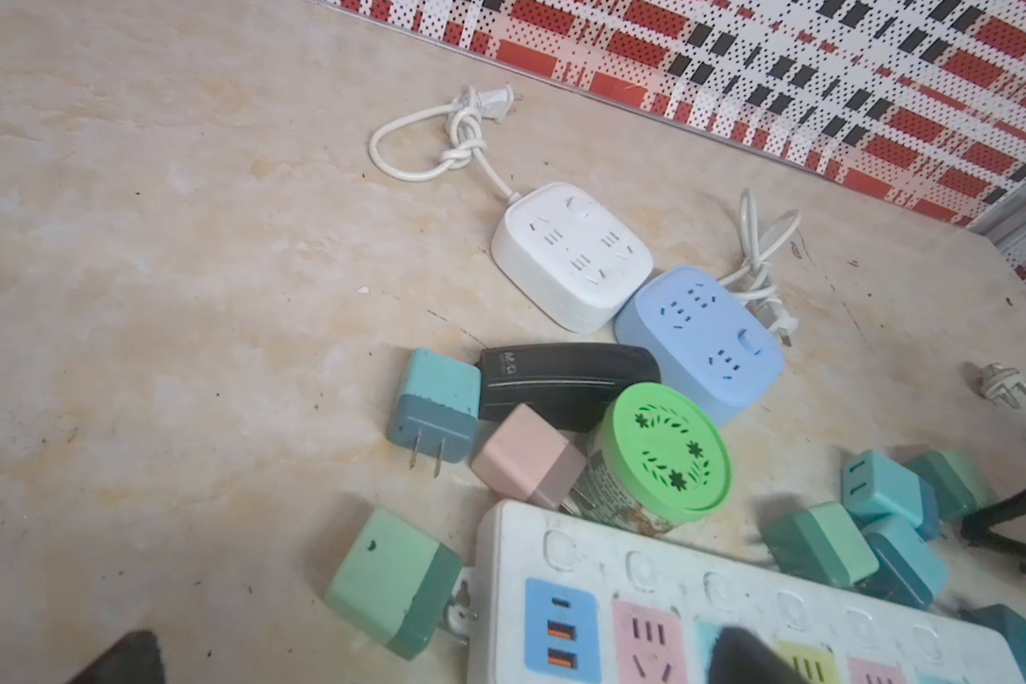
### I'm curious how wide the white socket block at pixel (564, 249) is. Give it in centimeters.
9.7 centimeters

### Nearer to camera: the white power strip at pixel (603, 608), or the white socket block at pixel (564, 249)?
the white power strip

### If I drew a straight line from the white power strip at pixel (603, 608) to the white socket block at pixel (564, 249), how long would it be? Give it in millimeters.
215 millimeters

